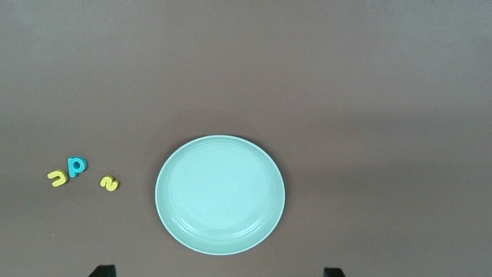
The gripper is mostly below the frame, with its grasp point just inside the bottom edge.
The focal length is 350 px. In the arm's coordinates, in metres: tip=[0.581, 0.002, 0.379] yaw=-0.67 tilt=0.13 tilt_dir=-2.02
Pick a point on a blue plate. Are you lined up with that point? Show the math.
Blue plate: at (219, 186)
Going straight down, the gripper lands at: (229, 126)
Error right in the picture ≈ -0.017 m
Error up in the picture ≈ -0.095 m
Picture right, in the arm's axes = (cos(yaw), sin(yaw)) = (cos(-0.67), sin(-0.67)) = (0.784, -0.621)
Picture up, in the arm's axes = (-sin(yaw), cos(yaw)) = (0.621, 0.784)
Move = error right × picture right + error up × picture up = -0.017 × (0.784, -0.621) + (-0.095) × (0.621, 0.784) = (-0.072, -0.064) m
New position = tip + move = (0.581, 0.002) + (-0.072, -0.064) = (0.509, -0.062) m
Length of the move = √((-0.072)² + (-0.064)²) = 0.096 m
Lined up (within 0.02 m)? 0.096 ≥ 0.02, so no
